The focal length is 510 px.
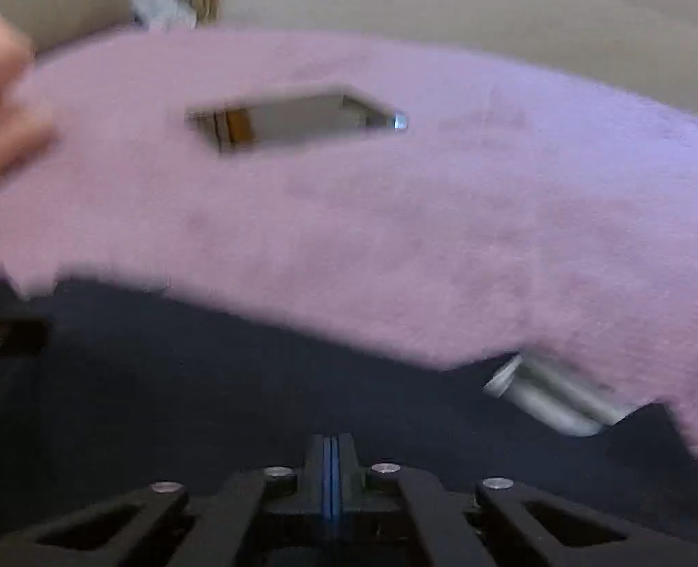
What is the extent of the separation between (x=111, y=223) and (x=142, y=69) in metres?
0.58

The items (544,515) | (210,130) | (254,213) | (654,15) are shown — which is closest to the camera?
(544,515)

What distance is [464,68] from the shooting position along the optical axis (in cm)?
89.0

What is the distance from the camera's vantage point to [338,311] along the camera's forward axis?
0.33 metres

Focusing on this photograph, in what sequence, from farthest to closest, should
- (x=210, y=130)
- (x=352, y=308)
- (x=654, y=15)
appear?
(x=654, y=15), (x=210, y=130), (x=352, y=308)

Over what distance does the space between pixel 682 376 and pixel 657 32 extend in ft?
5.45

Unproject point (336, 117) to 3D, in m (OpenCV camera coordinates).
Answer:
(-0.015, -0.209, 0.618)

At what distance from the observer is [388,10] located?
163.3 cm

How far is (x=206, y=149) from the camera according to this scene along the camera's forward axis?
53.1cm

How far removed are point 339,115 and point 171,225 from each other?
30.4 centimetres

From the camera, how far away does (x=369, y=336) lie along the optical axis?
0.32 meters

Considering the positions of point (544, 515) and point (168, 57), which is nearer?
point (544, 515)

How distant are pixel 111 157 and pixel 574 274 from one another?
0.49m

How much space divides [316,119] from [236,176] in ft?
0.59

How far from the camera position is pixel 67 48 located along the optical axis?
1.10m

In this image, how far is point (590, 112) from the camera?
75.2 centimetres

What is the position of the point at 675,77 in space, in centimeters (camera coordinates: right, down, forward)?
(114.7, -74.9, 142.7)

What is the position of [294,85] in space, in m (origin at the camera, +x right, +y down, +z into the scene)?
(-0.081, -0.302, 0.733)

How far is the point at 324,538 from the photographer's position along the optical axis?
87 mm

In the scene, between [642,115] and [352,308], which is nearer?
[352,308]

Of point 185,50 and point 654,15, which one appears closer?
point 185,50

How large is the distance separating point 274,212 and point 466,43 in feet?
4.94

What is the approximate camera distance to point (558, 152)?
58.5 centimetres
